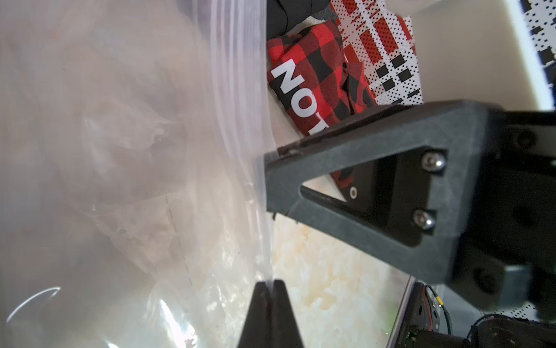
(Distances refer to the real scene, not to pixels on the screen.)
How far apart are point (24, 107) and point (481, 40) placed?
24.5 cm

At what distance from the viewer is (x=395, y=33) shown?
0.459 metres

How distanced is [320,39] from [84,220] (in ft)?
1.064

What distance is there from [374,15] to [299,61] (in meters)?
0.305

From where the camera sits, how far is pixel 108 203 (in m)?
0.149

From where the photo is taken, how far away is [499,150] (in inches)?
3.54

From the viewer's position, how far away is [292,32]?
34.8cm

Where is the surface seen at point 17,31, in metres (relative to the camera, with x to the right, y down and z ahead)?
(-0.171, -0.088, 0.137)

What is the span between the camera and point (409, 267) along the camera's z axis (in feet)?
0.314

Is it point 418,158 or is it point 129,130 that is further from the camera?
point 129,130

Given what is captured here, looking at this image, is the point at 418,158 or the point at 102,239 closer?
the point at 418,158

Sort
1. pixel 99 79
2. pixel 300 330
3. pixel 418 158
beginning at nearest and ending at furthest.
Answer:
pixel 418 158, pixel 99 79, pixel 300 330

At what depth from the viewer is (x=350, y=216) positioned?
0.093 meters

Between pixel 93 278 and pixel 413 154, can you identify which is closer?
pixel 413 154

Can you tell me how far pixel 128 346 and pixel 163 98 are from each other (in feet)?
0.554

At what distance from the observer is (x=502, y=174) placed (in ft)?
0.283

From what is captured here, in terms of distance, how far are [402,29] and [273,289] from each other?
53.8cm

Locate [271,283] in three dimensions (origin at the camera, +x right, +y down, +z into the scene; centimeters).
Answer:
(-0.3, 4.1, 9.4)

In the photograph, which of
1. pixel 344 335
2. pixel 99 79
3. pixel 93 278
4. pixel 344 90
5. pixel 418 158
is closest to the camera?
pixel 418 158

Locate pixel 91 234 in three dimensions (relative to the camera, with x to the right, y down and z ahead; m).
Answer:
(-0.119, 0.036, 0.140)

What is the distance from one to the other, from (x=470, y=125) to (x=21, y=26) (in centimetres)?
25.7

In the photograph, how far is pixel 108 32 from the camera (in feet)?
0.567

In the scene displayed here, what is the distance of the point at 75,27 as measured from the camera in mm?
158
